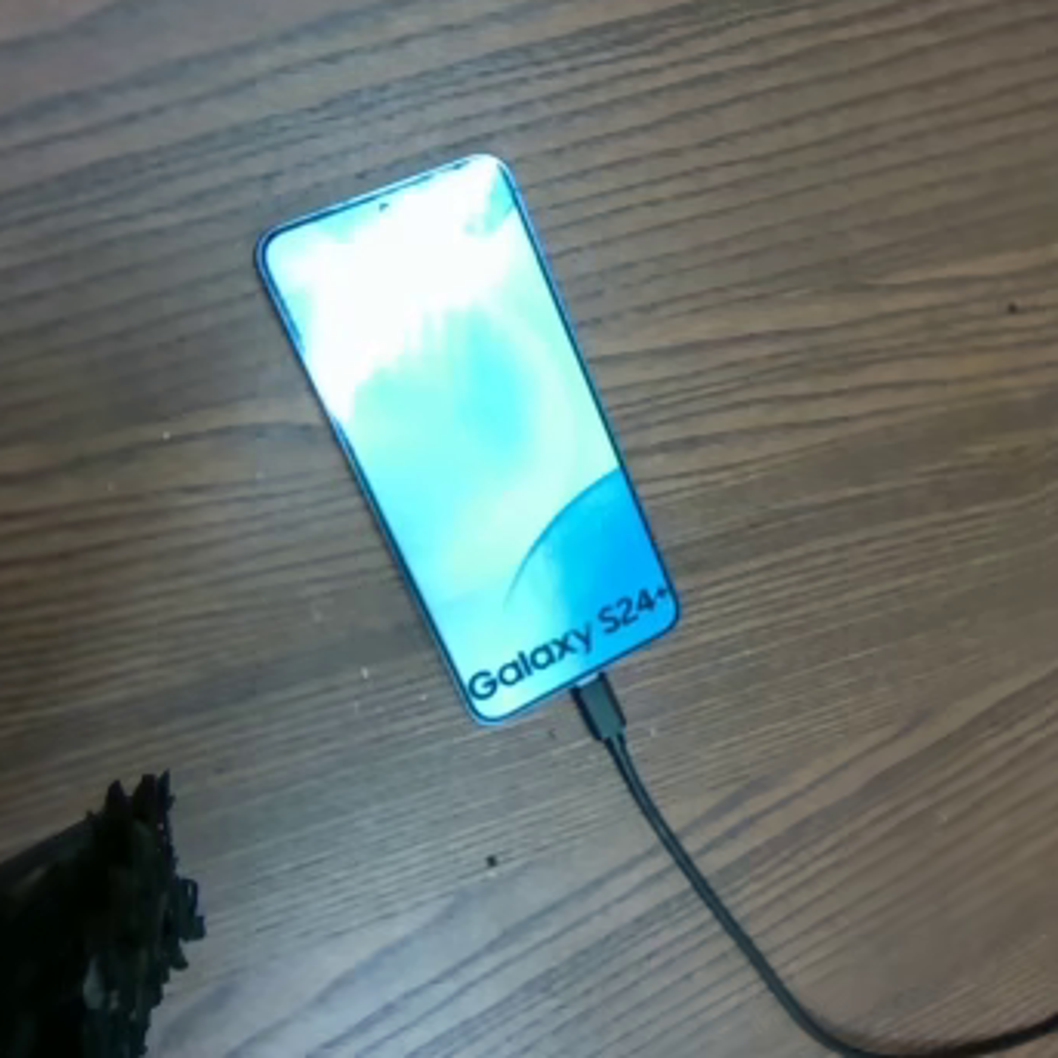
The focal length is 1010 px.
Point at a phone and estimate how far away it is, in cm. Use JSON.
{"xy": [408, 276], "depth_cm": 28.4}
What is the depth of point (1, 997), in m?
0.07
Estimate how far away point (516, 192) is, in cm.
29.2
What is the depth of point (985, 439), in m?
0.38
